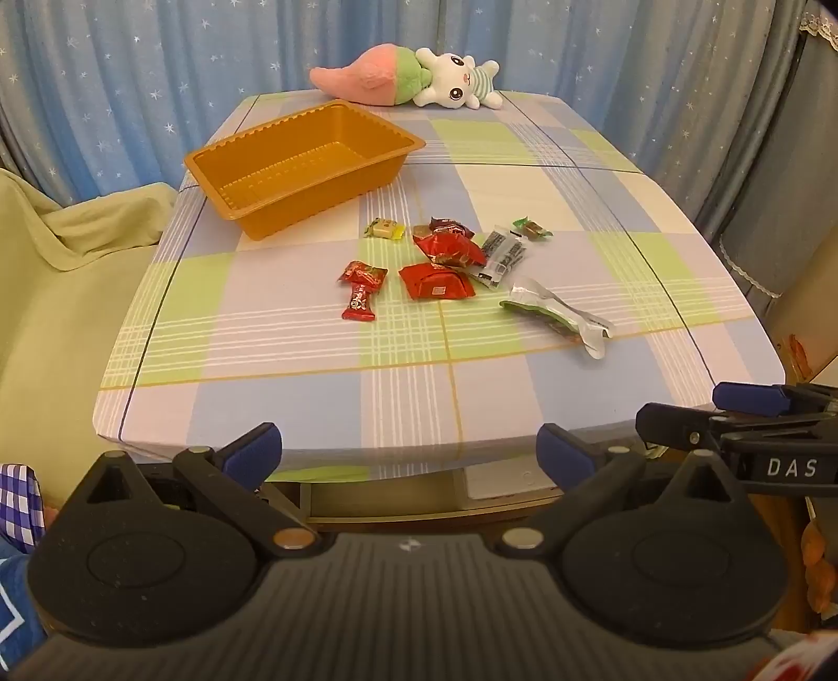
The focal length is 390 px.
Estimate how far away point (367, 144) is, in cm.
53.9
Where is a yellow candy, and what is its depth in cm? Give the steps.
Position in the image: (385, 229)
Edge pixels: (367, 226), (404, 231)
Apparent size = √((404 - 367)² + (231 - 226)²) = 37 px
Actual size ≈ 4.4 cm
Depth = focal length × actual size / apparent size = 390 × 4.4 / 37 = 46.4 cm
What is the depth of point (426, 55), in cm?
63.2
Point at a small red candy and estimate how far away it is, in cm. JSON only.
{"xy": [362, 296], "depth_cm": 36.1}
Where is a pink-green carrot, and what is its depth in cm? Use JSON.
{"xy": [409, 79], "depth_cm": 63.4}
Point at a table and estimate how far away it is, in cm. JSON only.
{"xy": [419, 398], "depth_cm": 31.8}
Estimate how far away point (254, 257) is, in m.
0.415
